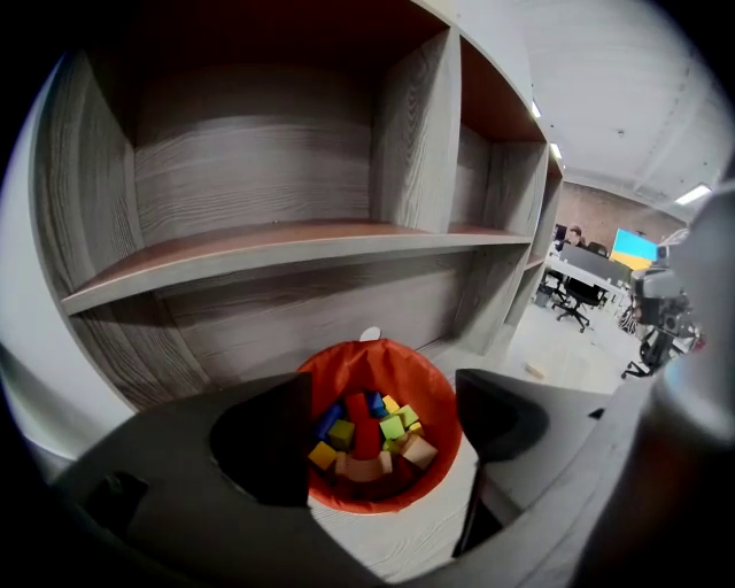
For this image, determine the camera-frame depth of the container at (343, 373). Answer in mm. about 207 millimetres
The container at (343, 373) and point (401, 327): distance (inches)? about 8.2 inches
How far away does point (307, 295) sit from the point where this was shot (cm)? about 24.0 centimetres
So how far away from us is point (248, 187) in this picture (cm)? about 14.7 centimetres
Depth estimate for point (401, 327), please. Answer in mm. about 389 millimetres
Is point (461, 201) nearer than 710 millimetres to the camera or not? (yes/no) yes
